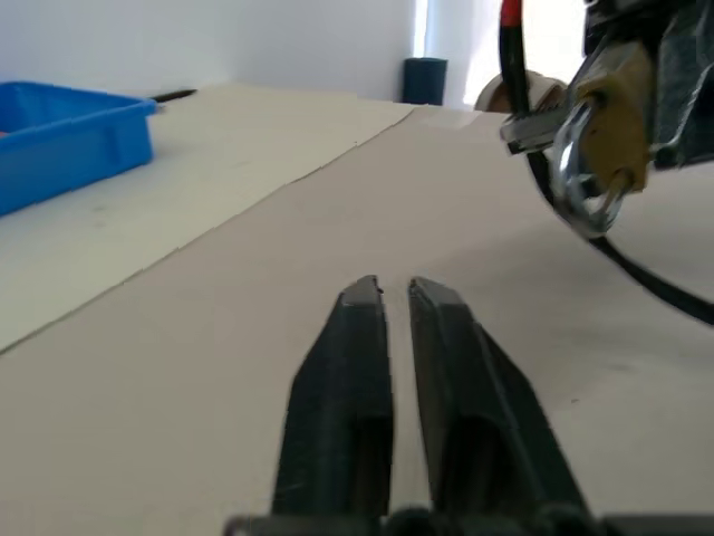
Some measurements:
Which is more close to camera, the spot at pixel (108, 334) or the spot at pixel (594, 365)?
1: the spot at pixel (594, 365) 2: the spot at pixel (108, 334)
1
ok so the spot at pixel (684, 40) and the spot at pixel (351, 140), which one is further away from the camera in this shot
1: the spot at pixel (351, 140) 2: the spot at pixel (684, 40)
1
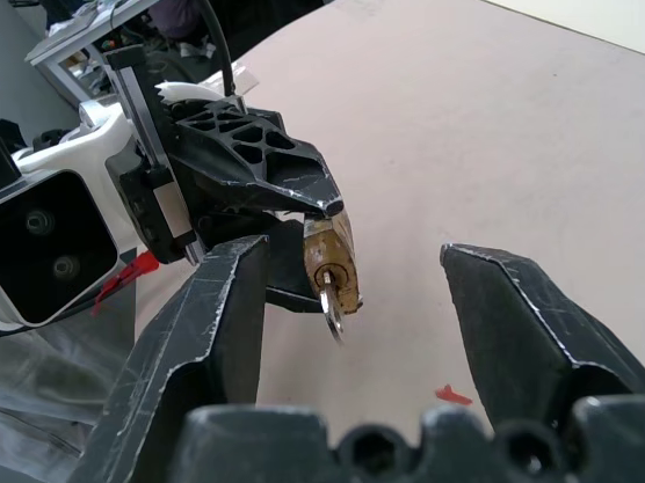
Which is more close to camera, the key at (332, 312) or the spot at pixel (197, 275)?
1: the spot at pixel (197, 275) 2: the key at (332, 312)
1
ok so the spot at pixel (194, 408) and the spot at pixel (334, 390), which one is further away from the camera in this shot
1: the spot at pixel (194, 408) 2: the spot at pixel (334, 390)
2
